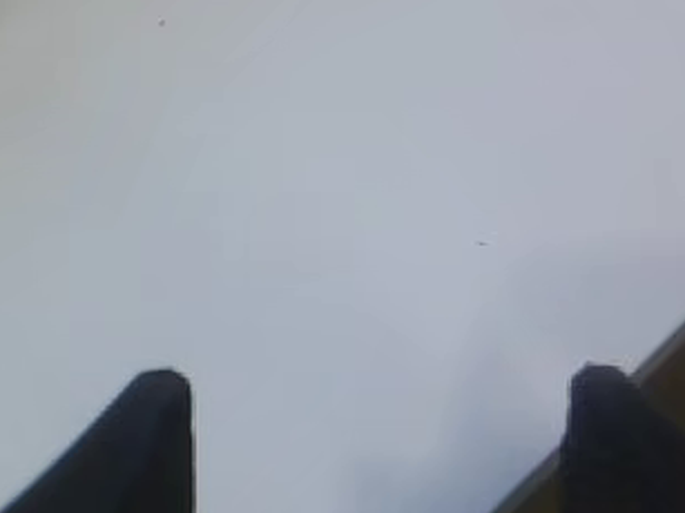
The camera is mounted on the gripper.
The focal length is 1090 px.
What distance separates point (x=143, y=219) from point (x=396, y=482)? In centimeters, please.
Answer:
14.2 cm.
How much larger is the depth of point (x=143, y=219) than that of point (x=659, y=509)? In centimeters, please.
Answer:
33.0 cm.
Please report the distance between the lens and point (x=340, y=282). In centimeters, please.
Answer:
39.3 cm.
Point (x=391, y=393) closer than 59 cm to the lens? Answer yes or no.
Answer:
Yes.
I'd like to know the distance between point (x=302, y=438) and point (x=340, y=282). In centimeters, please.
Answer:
5.9 cm.
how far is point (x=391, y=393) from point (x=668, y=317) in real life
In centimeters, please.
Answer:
9.6 cm.
